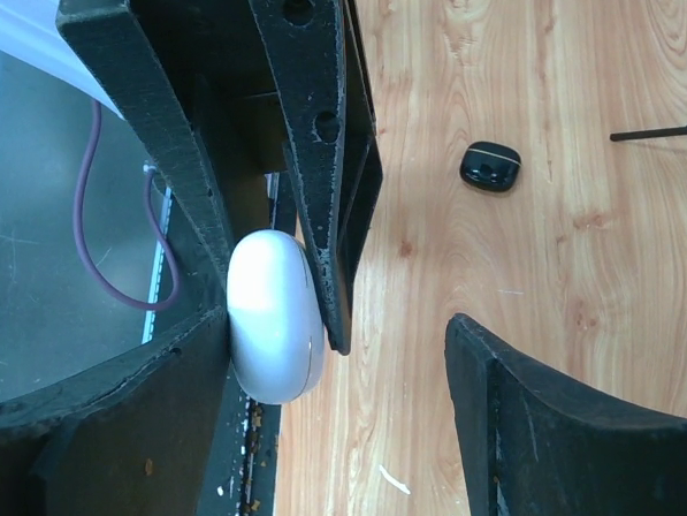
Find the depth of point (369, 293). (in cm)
47.9

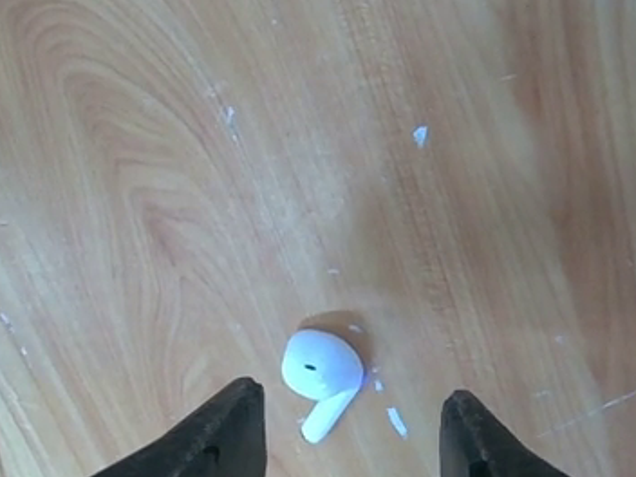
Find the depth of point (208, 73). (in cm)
16.4

